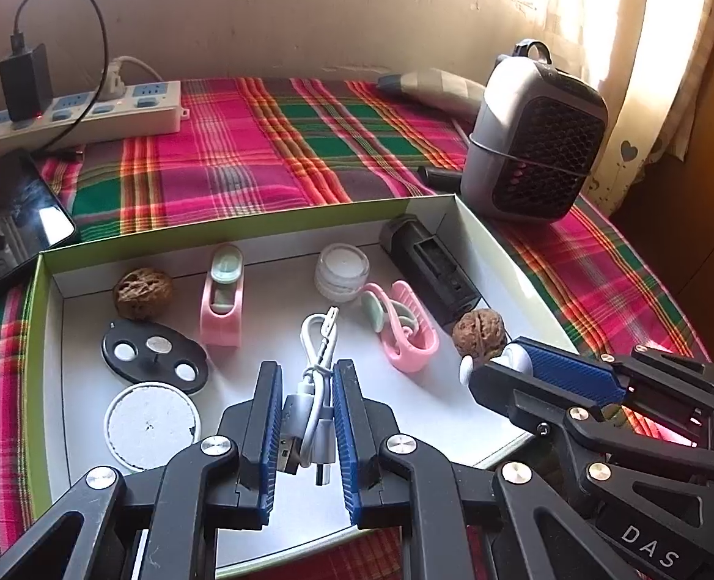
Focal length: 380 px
[request] Given the black case at x=431, y=271 and the spot at x=448, y=547, return the one closer to the camera. Answer in a sentence.
[reply] Comparing the black case at x=431, y=271 with the spot at x=448, y=547, the nearer to the camera is the spot at x=448, y=547.
[request] Let me know the depth of the white-topped spool at x=151, y=425. Answer in a sentence.
[reply] The white-topped spool at x=151, y=425 has a depth from the camera of 10.4 centimetres.
[request] Who's farther from the camera here, the spot at x=354, y=517 or the small jar at x=342, y=271? Answer in a sentence.
[reply] Of the spot at x=354, y=517 and the small jar at x=342, y=271, the one farther from the camera is the small jar at x=342, y=271.
[request] Which of the box at x=44, y=350 and the spot at x=384, y=458 is at the front, depth-wise? Answer in a sentence.
[reply] Comparing how far the box at x=44, y=350 and the spot at x=384, y=458 are from the camera, the nearer is the spot at x=384, y=458.
[request] depth of the spot at x=96, y=102
Answer in a sentence.
[reply] The camera sees the spot at x=96, y=102 at a depth of 24.9 centimetres.
